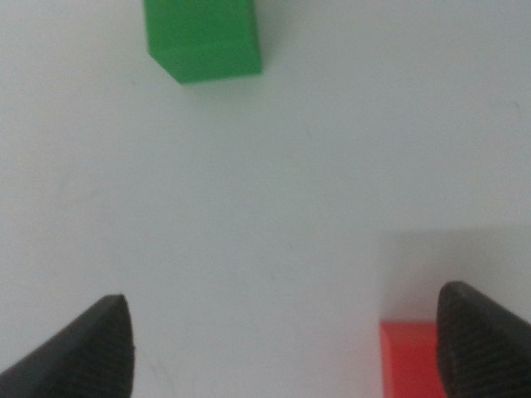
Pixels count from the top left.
What's the remaining forward stroke to the green cube, in centimeters? 16.4 cm in the pointing direction.
does the gripper need to shift left to line up with the green cube
Answer yes or no. Yes
Which direction, up or down in its own view, must the hand go to point right at the green cube? I'd say up.
